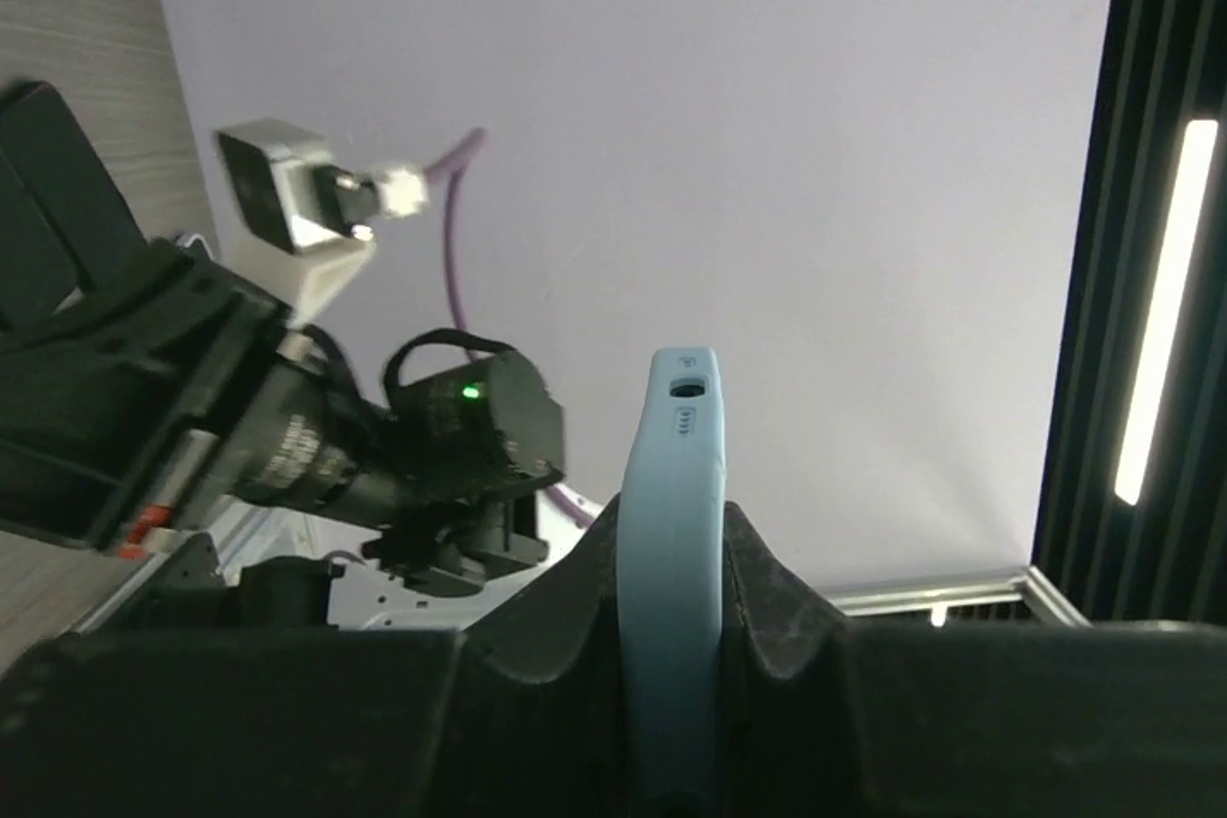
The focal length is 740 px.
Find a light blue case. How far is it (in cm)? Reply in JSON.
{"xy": [671, 499], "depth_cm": 10.0}
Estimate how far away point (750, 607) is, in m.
0.09
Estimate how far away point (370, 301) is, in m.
0.79
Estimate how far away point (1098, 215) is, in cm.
251.0
